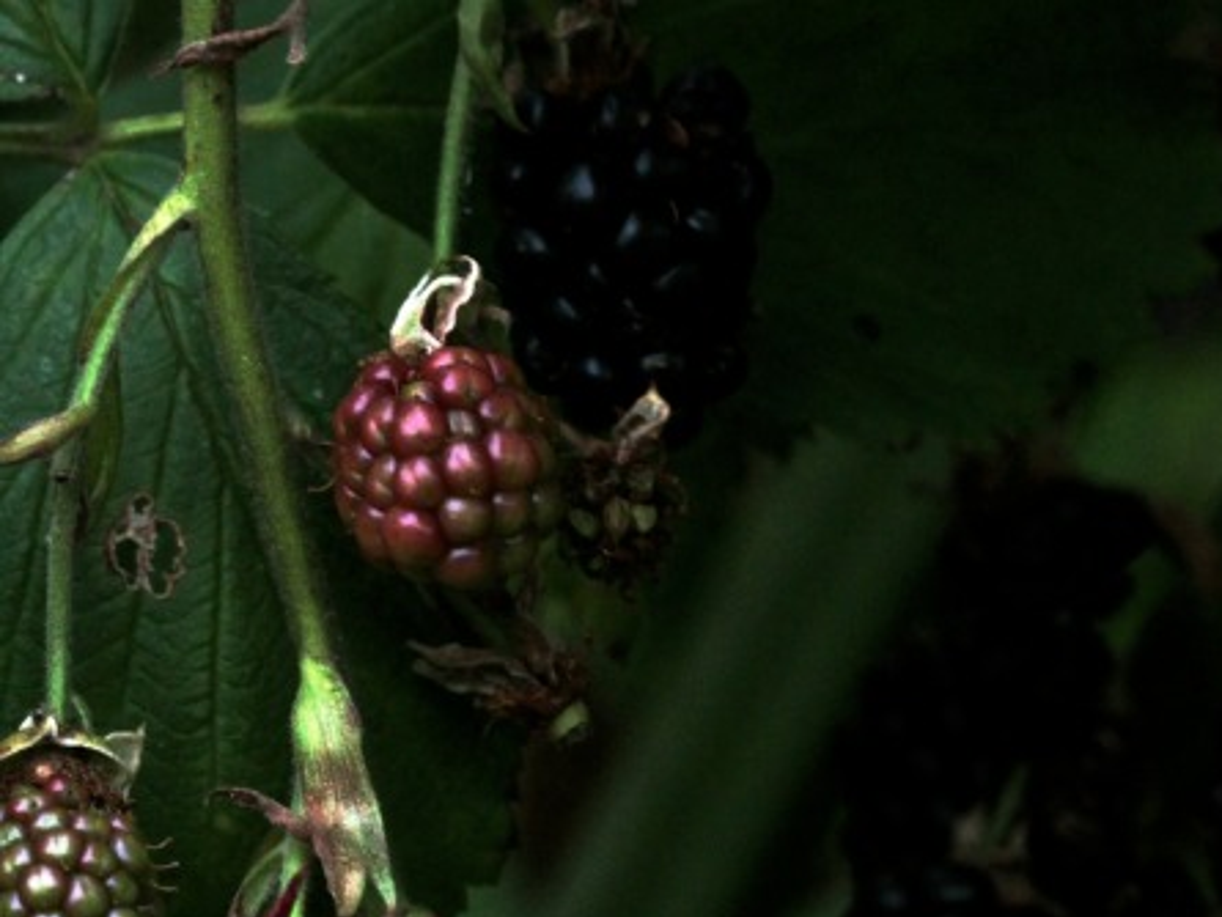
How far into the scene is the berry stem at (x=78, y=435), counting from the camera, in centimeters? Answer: 22.4
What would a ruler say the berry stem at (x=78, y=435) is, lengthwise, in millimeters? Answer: 28
